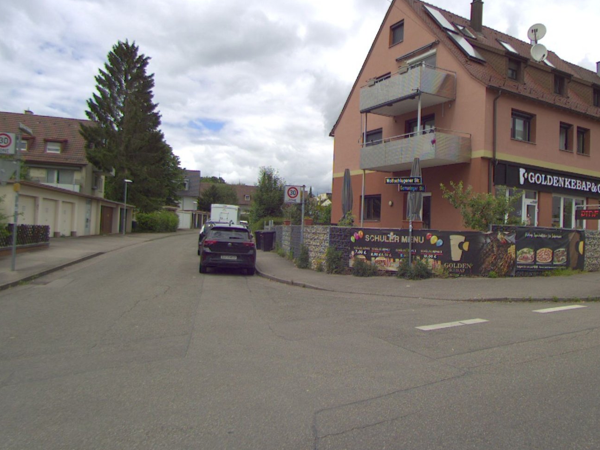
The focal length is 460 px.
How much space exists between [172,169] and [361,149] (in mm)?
55269

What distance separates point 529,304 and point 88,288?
927 cm

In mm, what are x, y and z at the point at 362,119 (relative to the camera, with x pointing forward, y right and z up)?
(25633, 3598, 5770)

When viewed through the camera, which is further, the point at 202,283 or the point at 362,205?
the point at 362,205

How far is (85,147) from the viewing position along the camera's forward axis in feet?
143

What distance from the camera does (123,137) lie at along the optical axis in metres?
45.2

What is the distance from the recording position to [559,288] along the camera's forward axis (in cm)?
1032

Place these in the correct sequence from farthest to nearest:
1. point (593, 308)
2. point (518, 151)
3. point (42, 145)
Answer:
point (42, 145)
point (518, 151)
point (593, 308)

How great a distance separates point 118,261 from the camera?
15948mm

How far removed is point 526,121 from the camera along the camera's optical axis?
2010cm

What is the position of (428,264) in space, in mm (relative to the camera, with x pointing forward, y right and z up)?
(12764, 3646, -1067)

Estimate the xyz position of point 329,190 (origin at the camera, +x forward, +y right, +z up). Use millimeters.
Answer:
(28243, 1864, 2057)

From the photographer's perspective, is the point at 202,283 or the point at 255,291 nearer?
the point at 255,291

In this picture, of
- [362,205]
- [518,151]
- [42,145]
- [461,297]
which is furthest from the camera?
[42,145]

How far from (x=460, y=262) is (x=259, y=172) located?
2331 centimetres

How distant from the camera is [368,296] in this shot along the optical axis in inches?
386

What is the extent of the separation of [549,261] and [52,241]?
64.9 ft

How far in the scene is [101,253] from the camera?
18.2m

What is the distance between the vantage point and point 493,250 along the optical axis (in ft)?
41.4

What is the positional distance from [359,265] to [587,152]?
15.8m

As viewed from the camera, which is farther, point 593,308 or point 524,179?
point 524,179

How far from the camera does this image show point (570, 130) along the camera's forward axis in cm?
2131

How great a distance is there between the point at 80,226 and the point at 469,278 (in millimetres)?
27716
